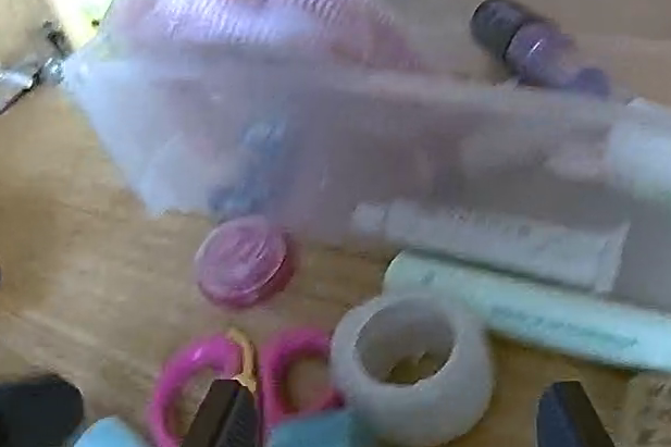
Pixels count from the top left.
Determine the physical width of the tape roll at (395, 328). Approximately 38 mm
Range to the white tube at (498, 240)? Approximately 183 mm
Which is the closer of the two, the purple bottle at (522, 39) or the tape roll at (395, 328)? The tape roll
